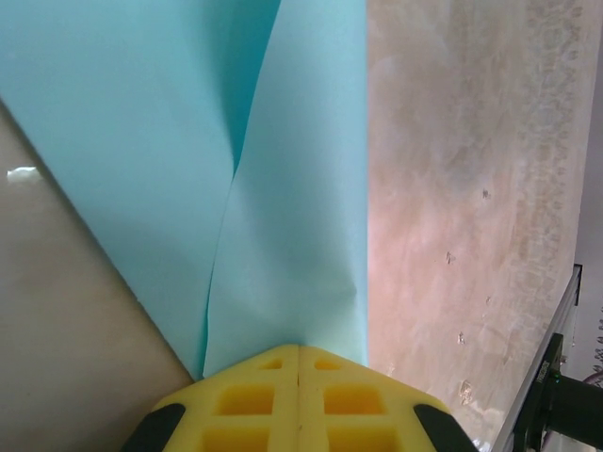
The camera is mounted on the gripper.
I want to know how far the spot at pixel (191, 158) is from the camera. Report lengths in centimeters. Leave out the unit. 7.0
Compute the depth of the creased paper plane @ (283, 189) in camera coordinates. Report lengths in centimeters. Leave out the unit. 8.3
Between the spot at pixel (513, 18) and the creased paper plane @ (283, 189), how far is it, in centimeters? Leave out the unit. 20.3
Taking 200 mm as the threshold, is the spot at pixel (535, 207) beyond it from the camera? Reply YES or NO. YES
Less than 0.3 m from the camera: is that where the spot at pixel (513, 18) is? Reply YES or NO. YES
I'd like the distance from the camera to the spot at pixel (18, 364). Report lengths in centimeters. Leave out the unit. 5.4
